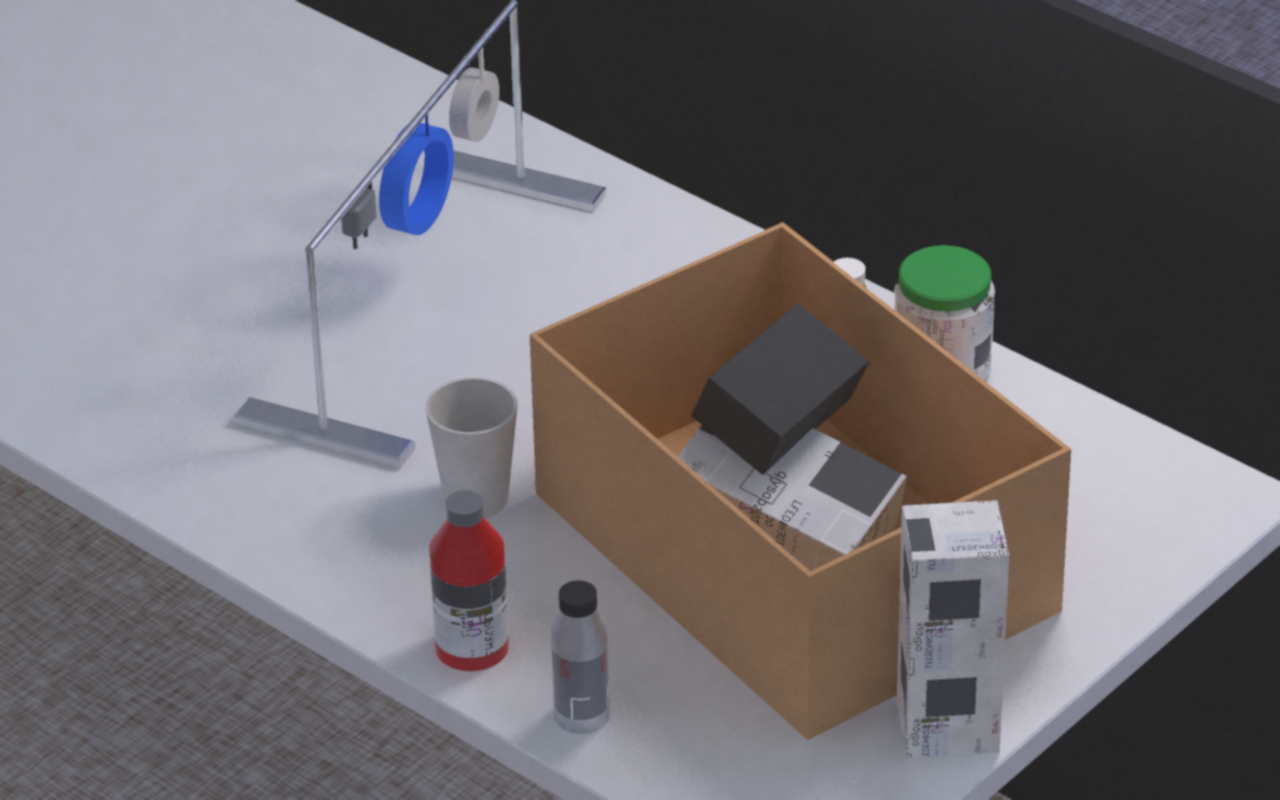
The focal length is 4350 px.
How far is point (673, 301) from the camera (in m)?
3.646
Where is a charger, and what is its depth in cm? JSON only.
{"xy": [359, 216], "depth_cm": 368.1}
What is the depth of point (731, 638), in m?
3.471
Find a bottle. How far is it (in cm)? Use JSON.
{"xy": [580, 661], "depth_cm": 339.0}
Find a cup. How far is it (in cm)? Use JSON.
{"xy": [474, 438], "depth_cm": 358.0}
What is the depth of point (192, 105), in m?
4.137
